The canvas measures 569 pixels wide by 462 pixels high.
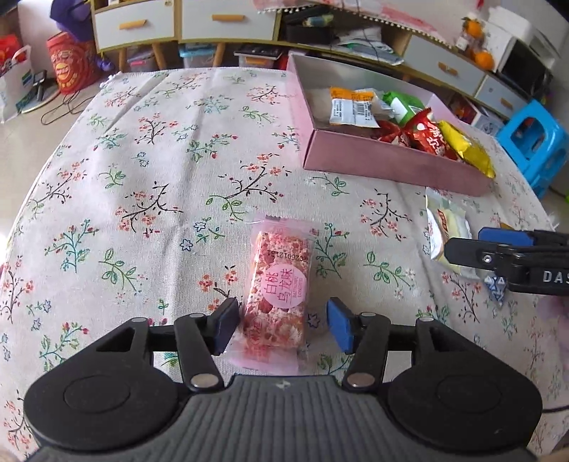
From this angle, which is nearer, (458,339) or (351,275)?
(458,339)

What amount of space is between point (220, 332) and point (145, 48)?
1231mm

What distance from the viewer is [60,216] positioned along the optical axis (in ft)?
0.562

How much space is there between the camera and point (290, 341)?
131 mm

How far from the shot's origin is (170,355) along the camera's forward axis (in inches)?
5.49

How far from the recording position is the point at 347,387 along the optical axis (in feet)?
0.189

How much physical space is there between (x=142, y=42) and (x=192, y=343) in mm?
1179

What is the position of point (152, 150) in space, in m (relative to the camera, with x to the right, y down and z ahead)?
(-0.126, -0.088, 0.223)

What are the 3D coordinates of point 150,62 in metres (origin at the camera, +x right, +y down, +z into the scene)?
(-0.565, -0.770, 0.842)

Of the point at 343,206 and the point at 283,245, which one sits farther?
the point at 343,206

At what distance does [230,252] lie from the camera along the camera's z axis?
7.15 inches

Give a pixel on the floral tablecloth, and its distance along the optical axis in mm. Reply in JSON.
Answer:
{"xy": [160, 184], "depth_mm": 204}

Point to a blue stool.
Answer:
[533, 142]

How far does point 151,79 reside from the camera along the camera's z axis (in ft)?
0.974

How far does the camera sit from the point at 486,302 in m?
0.193

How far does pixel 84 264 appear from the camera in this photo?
157 millimetres

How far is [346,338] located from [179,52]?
1.220 meters

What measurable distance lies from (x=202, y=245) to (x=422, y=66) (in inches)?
47.91

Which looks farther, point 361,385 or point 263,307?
point 263,307

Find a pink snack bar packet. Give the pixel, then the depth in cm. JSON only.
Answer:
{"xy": [278, 295], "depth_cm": 14.2}
